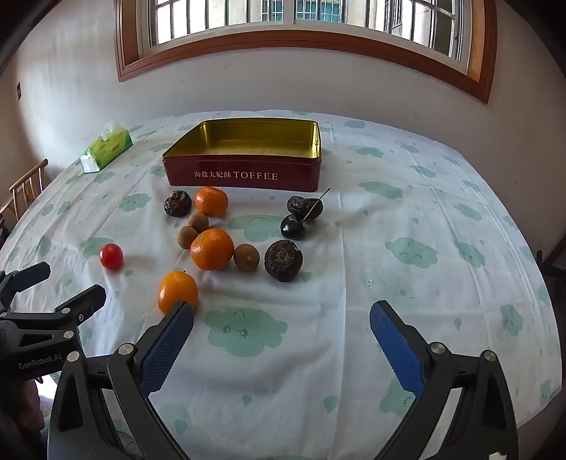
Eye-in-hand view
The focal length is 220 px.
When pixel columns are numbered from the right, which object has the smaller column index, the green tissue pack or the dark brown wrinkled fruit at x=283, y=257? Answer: The dark brown wrinkled fruit
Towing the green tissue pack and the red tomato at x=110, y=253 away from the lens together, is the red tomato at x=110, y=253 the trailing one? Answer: Yes
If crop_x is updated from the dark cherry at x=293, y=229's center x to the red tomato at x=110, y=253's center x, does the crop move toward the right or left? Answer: Left
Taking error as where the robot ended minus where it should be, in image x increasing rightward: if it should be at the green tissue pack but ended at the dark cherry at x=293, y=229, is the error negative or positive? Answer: Positive
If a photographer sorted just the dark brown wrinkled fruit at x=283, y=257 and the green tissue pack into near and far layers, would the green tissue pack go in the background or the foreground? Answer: The background
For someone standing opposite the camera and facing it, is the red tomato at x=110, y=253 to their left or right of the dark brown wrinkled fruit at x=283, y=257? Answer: Right
